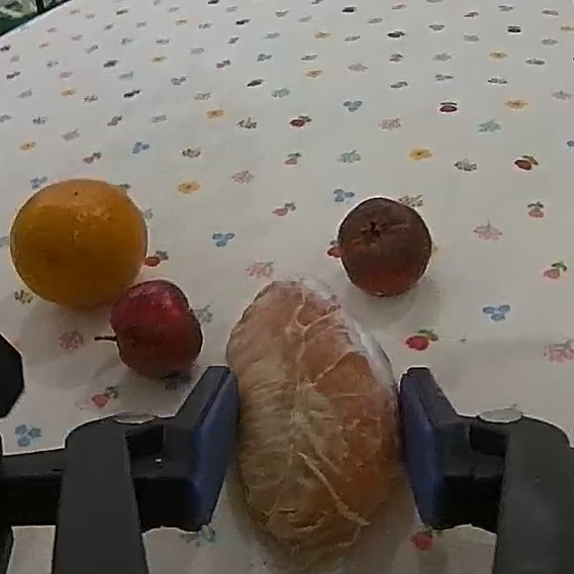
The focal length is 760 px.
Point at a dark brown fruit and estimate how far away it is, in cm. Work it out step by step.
Location: (382, 236)
Edges: (341, 226), (426, 268)
Size in the image = √((426 − 341)² + (268 − 226)²) = 95 px
Actual size ≈ 2.5 cm
Depth = focal length × actual size / size in the image = 760 × 2.5 / 95 = 20.0 cm
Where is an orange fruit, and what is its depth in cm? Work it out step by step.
Location: (79, 236)
Edges: (78, 179), (78, 307)
Size in the image = 307 − 179 = 128 px
Actual size ≈ 3.6 cm
Depth = focal length × actual size / size in the image = 760 × 3.6 / 128 = 21.4 cm
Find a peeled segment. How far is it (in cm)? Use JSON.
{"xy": [320, 465], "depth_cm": 12.1}
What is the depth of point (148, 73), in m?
0.350
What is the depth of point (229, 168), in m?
0.268
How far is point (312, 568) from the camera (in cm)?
13.2
